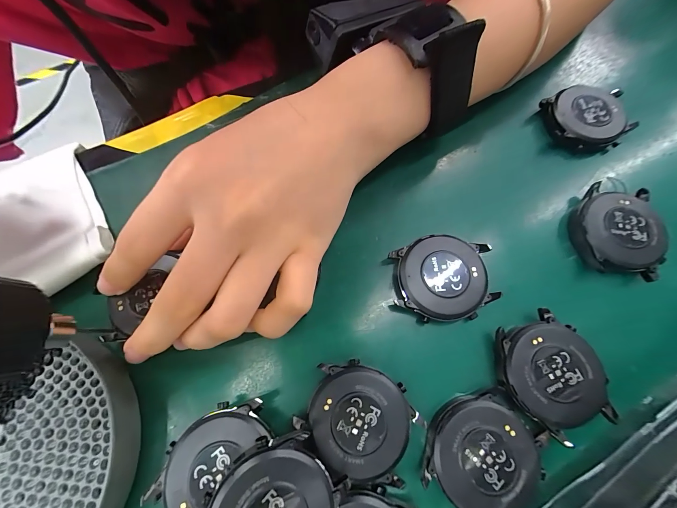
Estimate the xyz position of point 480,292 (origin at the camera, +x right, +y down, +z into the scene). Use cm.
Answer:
(7.1, 1.9, 14.3)

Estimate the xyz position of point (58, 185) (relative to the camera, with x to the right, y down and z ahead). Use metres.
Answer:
(-0.162, -0.040, 0.168)

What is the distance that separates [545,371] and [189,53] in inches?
16.16

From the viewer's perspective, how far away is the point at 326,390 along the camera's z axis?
0.421 feet

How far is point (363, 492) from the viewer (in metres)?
0.119

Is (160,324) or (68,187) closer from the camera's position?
(160,324)

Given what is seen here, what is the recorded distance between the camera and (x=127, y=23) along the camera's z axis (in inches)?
8.74

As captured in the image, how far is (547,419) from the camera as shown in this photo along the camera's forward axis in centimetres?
12.6

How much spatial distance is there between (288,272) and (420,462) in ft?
0.321

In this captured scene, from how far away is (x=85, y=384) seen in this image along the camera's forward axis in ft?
0.436

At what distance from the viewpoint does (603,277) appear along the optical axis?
0.149 meters

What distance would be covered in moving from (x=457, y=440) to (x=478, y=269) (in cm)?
7.8

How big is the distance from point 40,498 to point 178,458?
0.063 metres

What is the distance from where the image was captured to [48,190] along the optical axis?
16.5 cm

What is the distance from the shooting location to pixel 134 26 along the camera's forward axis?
0.739ft

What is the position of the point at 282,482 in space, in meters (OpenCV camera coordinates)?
(-0.020, 0.083, 0.105)

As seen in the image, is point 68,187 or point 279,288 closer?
point 279,288

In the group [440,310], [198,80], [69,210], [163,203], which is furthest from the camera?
[198,80]

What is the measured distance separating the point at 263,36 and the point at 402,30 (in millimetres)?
232

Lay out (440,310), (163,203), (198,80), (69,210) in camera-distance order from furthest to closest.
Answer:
1. (198,80)
2. (69,210)
3. (440,310)
4. (163,203)

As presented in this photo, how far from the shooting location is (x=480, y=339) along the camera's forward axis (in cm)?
15.6

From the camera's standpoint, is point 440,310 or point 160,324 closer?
point 160,324

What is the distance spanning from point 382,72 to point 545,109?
0.123 meters
